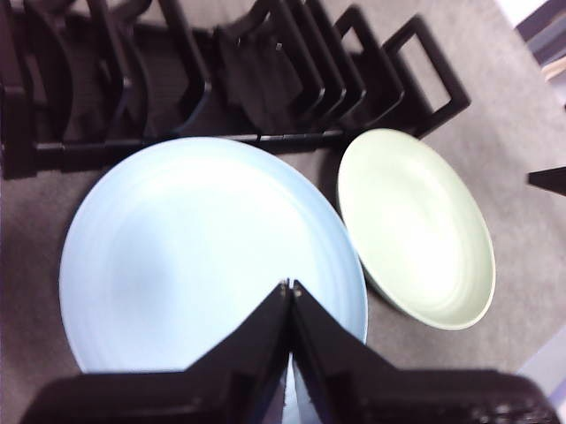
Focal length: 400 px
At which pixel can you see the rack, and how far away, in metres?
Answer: [231, 79], 0.331 m
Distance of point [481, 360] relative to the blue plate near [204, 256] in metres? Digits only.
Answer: 0.280
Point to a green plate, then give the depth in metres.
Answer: [416, 225], 0.408 m
